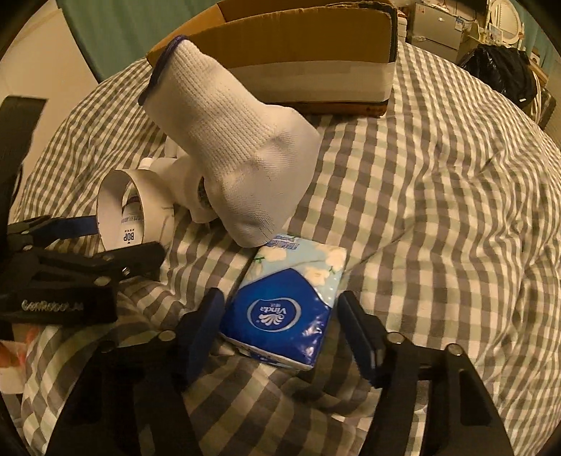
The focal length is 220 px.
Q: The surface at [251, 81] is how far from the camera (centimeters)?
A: 13.1 cm
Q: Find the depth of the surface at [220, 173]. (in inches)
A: 3.5 in
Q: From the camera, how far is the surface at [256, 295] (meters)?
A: 0.103 m
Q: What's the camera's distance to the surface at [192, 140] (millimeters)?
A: 81 mm
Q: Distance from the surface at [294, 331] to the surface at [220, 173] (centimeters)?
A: 7.4 cm
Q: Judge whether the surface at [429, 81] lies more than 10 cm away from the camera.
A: yes
